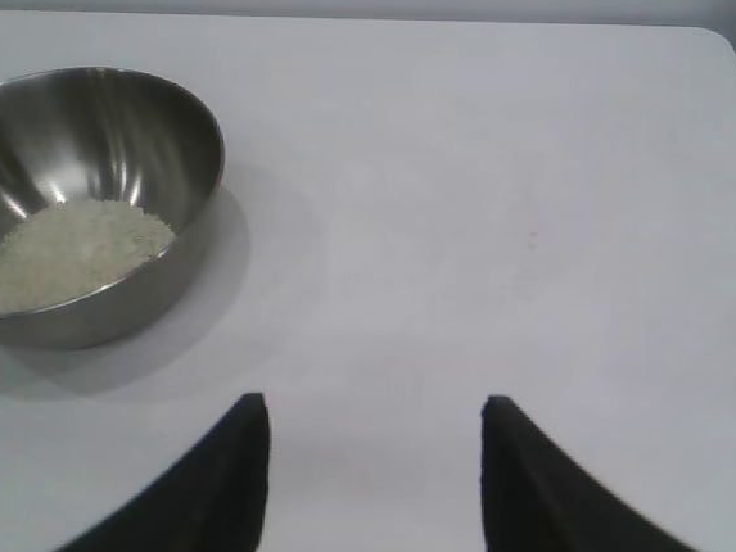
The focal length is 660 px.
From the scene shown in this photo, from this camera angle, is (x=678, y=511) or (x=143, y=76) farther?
(x=143, y=76)

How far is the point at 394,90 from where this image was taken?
55.6cm

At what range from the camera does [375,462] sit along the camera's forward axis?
34.0 centimetres

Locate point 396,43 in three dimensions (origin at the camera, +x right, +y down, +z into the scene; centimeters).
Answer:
(2.6, -21.4, 60.5)

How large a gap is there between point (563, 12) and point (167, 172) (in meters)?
0.421

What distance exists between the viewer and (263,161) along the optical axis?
0.502 m

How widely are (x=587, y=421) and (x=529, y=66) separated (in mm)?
342

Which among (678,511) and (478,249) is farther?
(478,249)

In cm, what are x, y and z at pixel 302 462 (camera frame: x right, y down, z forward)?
(-3.4, 9.6, 34.1)

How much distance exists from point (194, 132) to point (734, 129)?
39.9cm

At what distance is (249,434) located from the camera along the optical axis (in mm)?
103

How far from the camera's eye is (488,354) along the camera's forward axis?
1.244 ft

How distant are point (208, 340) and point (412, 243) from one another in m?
0.146

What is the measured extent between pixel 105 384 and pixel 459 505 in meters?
0.206

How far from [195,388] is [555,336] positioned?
20.9 centimetres

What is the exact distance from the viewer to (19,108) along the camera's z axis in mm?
427

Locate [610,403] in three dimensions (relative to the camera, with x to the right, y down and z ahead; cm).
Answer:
(13.1, 6.9, 35.6)

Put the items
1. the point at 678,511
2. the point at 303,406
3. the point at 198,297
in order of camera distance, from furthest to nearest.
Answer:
the point at 198,297
the point at 303,406
the point at 678,511

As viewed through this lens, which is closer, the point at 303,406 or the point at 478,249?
the point at 303,406

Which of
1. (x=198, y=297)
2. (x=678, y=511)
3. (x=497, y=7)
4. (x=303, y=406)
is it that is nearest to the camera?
(x=678, y=511)

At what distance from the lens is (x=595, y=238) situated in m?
0.435

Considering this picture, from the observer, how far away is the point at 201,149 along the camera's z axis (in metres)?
0.417

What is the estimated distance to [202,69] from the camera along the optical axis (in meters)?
0.588
